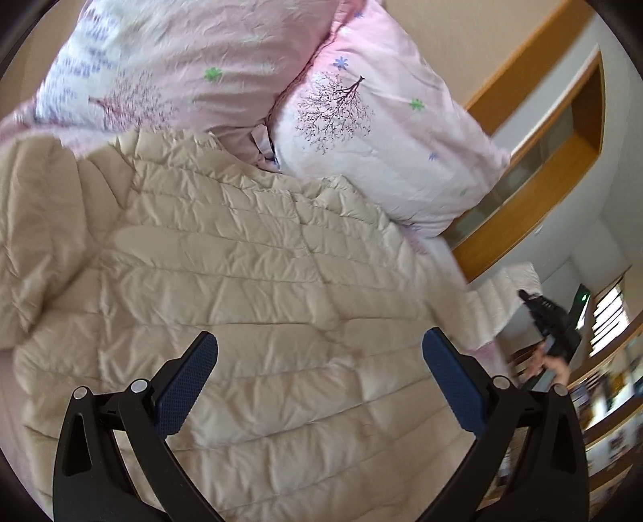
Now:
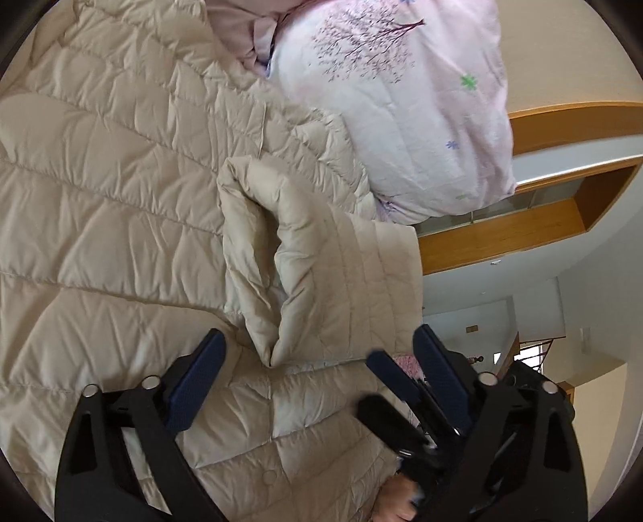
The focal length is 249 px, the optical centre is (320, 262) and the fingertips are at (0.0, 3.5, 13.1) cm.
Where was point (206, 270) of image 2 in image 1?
[295, 301]
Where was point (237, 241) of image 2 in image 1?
[307, 281]
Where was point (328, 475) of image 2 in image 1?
[418, 435]
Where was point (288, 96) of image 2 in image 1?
[300, 177]
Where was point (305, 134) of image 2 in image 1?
[324, 201]
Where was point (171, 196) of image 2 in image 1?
[260, 267]
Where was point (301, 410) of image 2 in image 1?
[381, 379]
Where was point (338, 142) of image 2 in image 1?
[349, 197]
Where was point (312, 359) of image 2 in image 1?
[379, 343]
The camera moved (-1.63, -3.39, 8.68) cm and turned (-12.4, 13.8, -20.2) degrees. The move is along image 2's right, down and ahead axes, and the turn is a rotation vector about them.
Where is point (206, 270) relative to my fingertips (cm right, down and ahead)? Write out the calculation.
Match in image 1: (295, 301)
Lens distortion: small
Corrected for the turn = (295, 301) rotated by (12.4, -13.8, 20.2) degrees = (230, 226)
Disparity in y = 226 - 270 = -44 px
Pixels from centre = 226 - 262 = -36 px
Depth = (focal length * move down - pixels from centre * move ahead) / disparity = (249 * (-3.39) - (-36) * 8.68) / (-44) = (-844.11 - (-312.48)) / (-44) = -531.63 / (-44) = 12.1 cm
Right of the camera ~ -6.0 cm
Down from the camera ~ 0.4 cm
Offset = (right, down, depth) - fingertips = (-6.0, 0.4, 12.1) - (0.0, 3.5, 13.1) = (-6.0, -3.1, -1.0) cm
If I closed now, would that point be between the fingertips? no
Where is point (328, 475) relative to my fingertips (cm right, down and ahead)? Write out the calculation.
Match in image 1: (418, 435)
Lens distortion: too large to triangulate
Depth by eye ~ 14.6 cm
Right of the camera ~ 0.7 cm
Down from the camera ~ 17.3 cm
Offset = (right, down, depth) - fingertips = (0.7, 17.3, 14.6) - (0.0, 3.5, 13.1) = (0.7, 13.8, 1.5) cm
If I closed now, would that point be between the fingertips? no
